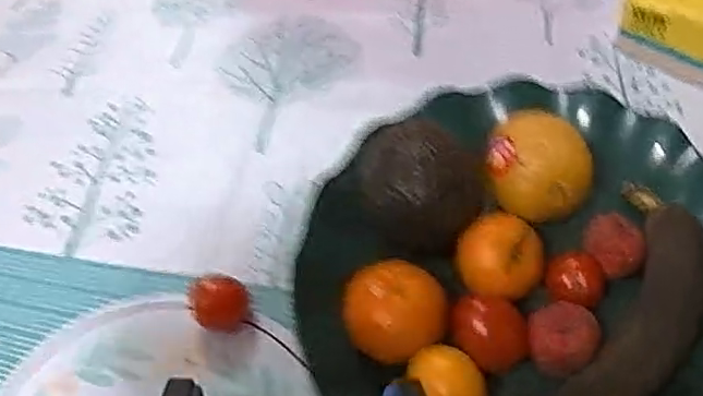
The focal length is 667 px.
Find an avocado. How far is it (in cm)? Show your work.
Position in the image: (418, 172)
Edges: (361, 145), (467, 226)
Size in pixels = √((467 − 361)² + (226 − 145)²) = 133 px
Physical size ≈ 6.2 cm
Depth = focal length × physical size / size in pixels = 667 × 6.2 / 133 = 31.1 cm
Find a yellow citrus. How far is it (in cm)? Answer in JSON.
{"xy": [546, 164], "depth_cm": 29.2}
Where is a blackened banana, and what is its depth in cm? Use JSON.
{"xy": [644, 337], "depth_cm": 24.7}
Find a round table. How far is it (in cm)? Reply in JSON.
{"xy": [93, 85], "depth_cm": 45.0}
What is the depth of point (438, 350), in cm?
26.7
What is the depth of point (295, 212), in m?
0.357
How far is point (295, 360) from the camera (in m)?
0.309
